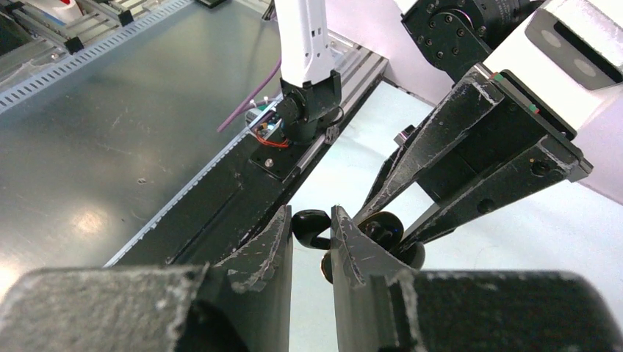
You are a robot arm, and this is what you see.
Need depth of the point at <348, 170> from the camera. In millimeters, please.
The depth is 561 millimeters.
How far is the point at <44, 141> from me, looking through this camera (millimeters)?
The point at <44, 141> sits about 506 millimeters away.
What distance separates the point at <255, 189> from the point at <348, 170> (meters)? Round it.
That's roughly 0.17 meters.
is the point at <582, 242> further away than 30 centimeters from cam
yes
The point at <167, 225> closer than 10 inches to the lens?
no
